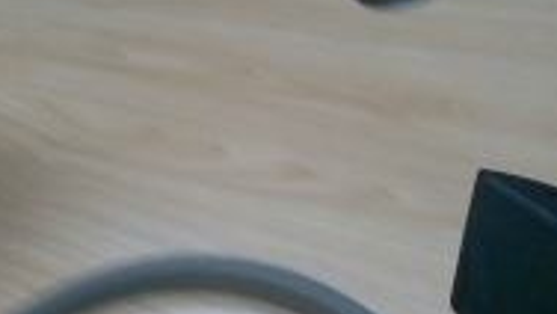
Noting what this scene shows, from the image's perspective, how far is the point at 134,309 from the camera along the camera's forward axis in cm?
26.7

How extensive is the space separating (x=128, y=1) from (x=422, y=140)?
0.26 m

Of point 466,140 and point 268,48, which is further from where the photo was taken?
point 268,48

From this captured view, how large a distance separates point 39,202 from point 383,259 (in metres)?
0.17

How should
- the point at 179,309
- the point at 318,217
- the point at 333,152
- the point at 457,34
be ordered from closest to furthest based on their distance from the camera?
1. the point at 179,309
2. the point at 318,217
3. the point at 333,152
4. the point at 457,34

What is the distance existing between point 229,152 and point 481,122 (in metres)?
0.12

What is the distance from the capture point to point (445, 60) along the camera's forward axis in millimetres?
362

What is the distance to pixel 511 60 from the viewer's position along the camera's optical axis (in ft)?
1.16

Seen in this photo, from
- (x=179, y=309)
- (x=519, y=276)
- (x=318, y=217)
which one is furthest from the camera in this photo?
(x=318, y=217)

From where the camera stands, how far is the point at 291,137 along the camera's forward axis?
1.098 feet

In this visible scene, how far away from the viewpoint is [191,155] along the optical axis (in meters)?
0.34

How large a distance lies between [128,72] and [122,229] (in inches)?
5.30

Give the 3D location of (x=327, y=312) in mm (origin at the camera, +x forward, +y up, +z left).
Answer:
(250, -59, -17)

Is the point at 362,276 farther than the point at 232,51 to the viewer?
No

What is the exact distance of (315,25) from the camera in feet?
1.34

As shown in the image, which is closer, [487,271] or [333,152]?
[487,271]

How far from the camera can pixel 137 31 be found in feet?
1.44

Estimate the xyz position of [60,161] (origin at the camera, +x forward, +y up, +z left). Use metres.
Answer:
(0.346, -0.002, 0.122)

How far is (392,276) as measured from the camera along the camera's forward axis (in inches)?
10.46

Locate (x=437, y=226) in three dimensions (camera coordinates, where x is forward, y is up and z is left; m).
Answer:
(0.281, -0.029, -0.062)

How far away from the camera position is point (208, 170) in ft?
1.06

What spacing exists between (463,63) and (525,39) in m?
0.03

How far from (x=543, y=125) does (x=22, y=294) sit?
24.7 centimetres
